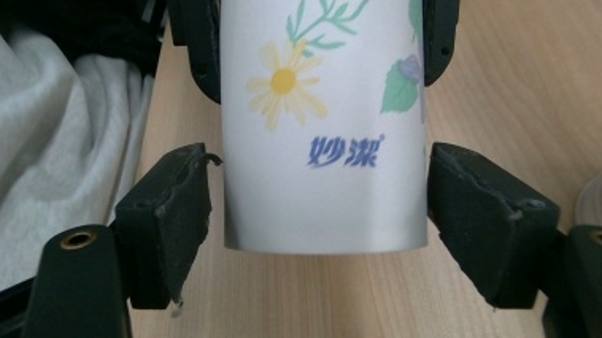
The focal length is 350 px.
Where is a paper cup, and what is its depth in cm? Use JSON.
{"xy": [321, 80], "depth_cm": 7.8}
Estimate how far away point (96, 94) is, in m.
0.26
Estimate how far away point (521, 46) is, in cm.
23.8
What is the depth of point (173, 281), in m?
0.07
